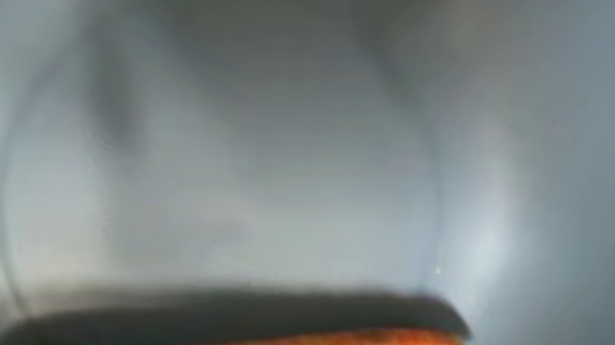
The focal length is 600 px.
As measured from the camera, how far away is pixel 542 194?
6.32 inches

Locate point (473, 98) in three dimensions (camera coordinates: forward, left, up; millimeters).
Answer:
(164, -43, 19)

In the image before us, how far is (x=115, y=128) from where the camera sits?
0.150 m

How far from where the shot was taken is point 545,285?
160mm

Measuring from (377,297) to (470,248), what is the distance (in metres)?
0.029

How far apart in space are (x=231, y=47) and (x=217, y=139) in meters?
0.024

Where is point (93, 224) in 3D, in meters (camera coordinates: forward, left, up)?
(0.151, 0.055, -0.013)

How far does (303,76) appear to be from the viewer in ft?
0.527

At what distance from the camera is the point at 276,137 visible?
0.160m

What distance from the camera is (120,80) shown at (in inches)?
5.86

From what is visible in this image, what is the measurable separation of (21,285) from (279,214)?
7.0cm

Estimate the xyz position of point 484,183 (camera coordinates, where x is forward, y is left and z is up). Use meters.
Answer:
(0.168, -0.048, -0.003)

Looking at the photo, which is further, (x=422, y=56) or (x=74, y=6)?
(x=422, y=56)

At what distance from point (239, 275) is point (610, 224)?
0.094 metres

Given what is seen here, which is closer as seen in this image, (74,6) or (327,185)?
(74,6)

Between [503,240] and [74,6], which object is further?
[503,240]

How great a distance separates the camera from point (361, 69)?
0.163m

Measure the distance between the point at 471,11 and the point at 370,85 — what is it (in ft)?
0.100

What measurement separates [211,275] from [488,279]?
3.01 inches

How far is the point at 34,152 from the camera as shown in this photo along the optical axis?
144 millimetres

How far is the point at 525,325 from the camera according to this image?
6.36 inches
